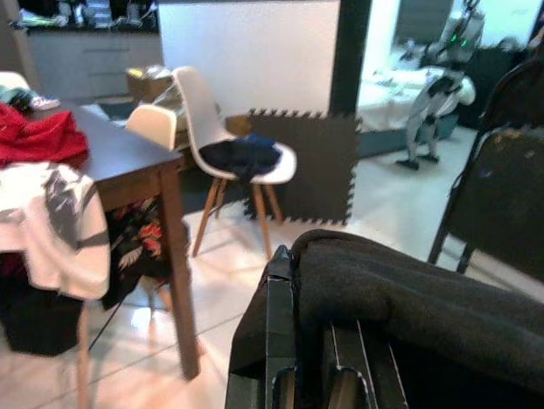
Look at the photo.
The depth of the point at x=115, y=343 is 1.101 m.
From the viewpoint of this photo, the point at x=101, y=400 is 0.948 m away.
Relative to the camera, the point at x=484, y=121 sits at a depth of 1.039 m.
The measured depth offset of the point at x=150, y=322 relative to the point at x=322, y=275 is 1.102 m.
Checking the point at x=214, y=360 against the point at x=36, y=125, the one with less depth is the point at x=36, y=125.
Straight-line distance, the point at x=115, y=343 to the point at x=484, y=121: 1.299 m.
